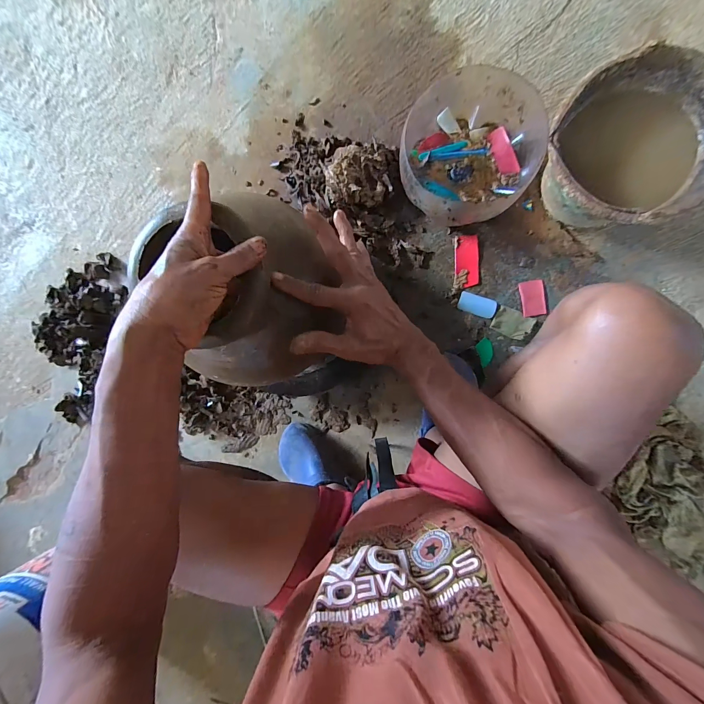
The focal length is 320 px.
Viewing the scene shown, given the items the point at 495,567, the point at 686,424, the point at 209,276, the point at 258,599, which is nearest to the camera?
the point at 495,567

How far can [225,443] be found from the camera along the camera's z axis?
747mm

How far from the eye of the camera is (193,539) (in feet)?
1.314

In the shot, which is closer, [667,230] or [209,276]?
[209,276]

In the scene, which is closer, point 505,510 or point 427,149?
point 505,510

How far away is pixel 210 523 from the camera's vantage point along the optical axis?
413 mm

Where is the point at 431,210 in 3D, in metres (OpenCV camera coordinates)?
(0.145, -0.258, 0.578)

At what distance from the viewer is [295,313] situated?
357mm

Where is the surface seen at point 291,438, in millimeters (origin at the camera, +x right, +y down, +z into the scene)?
(-128, 184, 674)

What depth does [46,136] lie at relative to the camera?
0.769 metres

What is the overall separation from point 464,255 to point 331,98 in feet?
1.478

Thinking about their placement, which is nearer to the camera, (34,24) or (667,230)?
(667,230)

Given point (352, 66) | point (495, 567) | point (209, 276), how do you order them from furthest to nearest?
point (352, 66)
point (209, 276)
point (495, 567)

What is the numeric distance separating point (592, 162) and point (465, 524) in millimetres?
714

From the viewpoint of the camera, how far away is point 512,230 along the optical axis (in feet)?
2.148

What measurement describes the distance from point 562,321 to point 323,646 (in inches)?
13.53

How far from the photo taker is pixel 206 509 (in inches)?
16.40

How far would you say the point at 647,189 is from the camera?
0.580m

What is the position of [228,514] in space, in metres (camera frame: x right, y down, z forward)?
(-0.166, 0.218, 0.425)

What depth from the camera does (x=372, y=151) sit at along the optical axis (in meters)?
0.634

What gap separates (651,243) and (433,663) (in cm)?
82.7

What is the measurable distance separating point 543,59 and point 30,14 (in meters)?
1.180

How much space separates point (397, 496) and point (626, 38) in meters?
0.963
